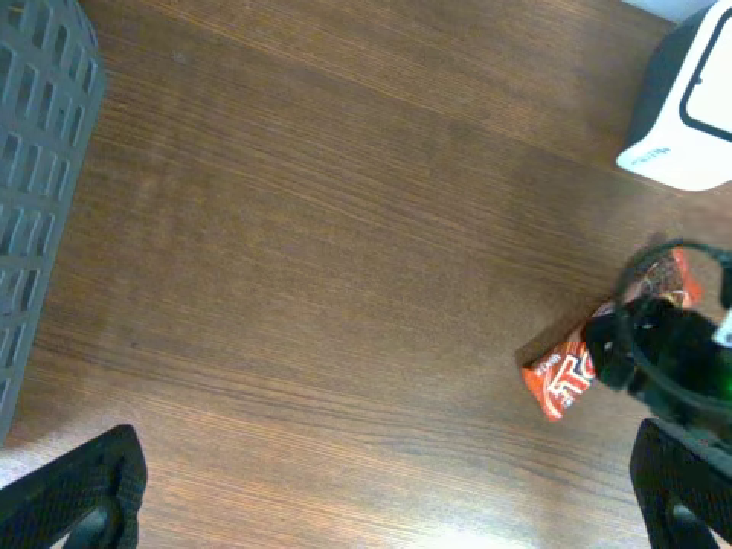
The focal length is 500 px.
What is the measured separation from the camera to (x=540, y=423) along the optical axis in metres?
0.415

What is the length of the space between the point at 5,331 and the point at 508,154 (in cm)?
38.8

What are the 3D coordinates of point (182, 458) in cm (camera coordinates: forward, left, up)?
(38.6, 14.0, -14.1)

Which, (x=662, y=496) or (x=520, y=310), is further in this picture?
(x=520, y=310)

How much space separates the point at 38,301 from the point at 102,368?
2.57 inches

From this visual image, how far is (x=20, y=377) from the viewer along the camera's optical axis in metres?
0.370

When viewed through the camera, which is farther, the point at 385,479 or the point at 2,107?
the point at 385,479

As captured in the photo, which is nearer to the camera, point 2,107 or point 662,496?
point 662,496

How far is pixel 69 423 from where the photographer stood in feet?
1.239

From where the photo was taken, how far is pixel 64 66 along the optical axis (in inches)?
12.27

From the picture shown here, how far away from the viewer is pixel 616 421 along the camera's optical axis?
0.422 metres

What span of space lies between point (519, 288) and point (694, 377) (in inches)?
6.18

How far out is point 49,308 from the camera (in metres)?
0.377

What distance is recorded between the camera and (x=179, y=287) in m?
0.386

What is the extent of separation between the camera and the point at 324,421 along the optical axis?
15.61 inches

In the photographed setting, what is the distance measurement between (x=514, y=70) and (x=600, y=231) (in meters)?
0.156

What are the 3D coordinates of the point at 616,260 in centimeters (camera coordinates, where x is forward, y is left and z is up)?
(42.2, -22.1, 1.3)
